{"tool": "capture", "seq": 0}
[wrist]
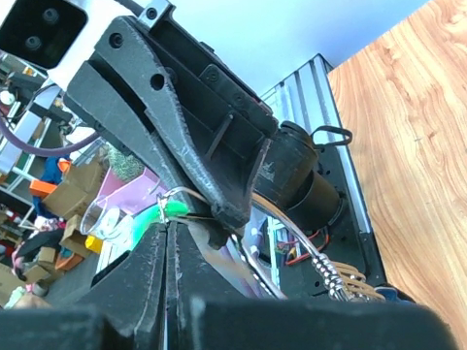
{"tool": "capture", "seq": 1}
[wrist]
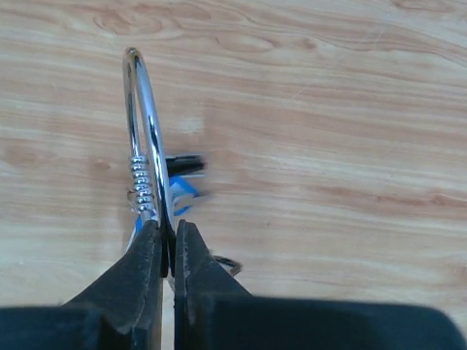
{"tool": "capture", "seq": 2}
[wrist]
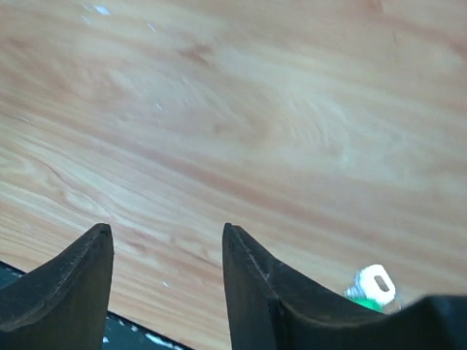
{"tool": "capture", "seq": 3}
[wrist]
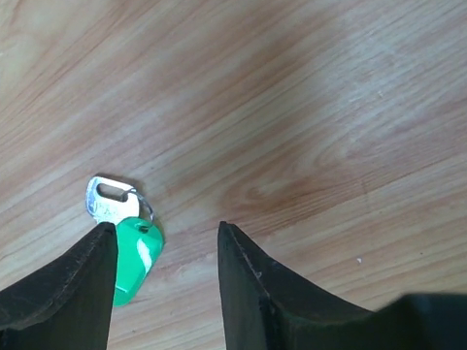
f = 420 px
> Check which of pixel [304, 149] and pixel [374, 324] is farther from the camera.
Pixel [304, 149].
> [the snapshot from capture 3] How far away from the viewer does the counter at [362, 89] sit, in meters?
0.148 metres.
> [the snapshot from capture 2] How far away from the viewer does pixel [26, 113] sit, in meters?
0.298 metres.
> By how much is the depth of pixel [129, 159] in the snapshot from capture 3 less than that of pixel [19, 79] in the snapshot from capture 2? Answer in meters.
0.132 metres.
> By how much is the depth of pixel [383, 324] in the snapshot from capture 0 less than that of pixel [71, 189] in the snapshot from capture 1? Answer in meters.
0.211 metres.
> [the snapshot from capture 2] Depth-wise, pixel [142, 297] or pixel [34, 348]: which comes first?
Pixel [34, 348].
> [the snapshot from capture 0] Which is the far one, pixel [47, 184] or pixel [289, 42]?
Pixel [47, 184].
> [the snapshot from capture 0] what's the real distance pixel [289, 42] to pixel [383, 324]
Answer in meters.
0.699 metres.
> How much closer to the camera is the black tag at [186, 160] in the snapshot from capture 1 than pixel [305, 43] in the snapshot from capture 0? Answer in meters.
0.417 metres.
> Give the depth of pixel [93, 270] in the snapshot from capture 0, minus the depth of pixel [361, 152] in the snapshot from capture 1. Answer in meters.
2.394 metres.
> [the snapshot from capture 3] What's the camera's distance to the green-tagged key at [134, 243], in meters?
0.168 metres.
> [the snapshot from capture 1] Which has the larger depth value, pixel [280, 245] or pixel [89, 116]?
Pixel [280, 245].
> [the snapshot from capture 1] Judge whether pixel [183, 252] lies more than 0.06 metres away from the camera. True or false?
True.
